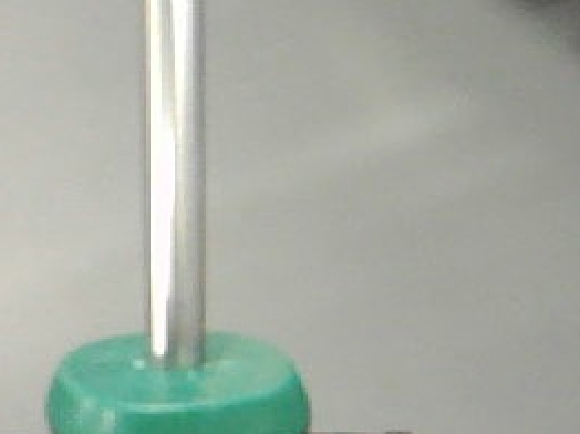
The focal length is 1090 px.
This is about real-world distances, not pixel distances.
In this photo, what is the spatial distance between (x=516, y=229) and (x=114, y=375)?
5.295 feet

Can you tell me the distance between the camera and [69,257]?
1590 mm

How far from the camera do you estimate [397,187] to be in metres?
1.736

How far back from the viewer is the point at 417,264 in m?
1.619

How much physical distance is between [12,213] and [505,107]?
0.843m

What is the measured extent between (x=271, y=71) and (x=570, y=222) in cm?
57.4

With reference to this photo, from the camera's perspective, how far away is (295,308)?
1545 mm

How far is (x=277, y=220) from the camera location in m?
1.669

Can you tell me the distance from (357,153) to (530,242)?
308 millimetres

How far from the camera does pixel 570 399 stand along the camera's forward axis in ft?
4.795

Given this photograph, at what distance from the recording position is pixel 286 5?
6.837 feet

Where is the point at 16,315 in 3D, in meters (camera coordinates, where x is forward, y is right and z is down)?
(1.503, -0.383, 0.139)

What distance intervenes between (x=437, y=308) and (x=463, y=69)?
1.848 feet

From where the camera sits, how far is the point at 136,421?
102 mm

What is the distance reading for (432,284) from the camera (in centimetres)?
159.1

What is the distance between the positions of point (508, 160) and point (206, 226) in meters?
0.504

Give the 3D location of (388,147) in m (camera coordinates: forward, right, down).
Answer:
(1.802, 0.159, -0.113)

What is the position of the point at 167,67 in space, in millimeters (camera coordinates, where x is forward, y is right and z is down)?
(107, -12, -15)

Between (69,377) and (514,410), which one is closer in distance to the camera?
(69,377)
